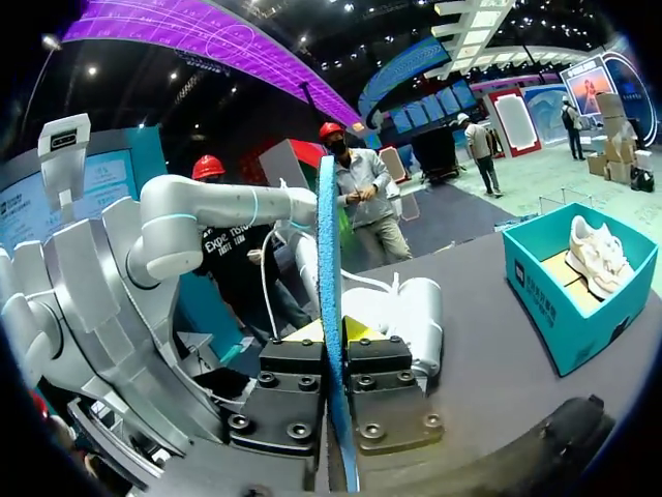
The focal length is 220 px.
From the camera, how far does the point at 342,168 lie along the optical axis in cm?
173.5

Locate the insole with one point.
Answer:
(328, 269)

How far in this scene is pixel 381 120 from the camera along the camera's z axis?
694.7 cm

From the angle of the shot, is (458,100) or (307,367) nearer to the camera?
(307,367)

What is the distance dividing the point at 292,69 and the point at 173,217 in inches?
314.36

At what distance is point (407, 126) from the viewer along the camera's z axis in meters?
6.685

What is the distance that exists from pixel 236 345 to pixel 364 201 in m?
2.204

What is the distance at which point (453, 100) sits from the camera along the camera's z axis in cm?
566.0

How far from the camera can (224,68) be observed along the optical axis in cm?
438.1

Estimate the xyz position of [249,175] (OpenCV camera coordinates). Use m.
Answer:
(-2.675, -1.954, 6.274)

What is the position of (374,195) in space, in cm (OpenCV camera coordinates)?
(29.0, -31.9, 158.5)

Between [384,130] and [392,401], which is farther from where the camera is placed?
[384,130]

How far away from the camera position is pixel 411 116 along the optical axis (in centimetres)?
647.7

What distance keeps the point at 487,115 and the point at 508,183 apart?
147.38 inches

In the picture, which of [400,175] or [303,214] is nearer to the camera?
[303,214]

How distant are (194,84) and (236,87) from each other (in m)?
1.685

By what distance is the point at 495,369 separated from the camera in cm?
26.6

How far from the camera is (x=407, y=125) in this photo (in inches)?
262.53
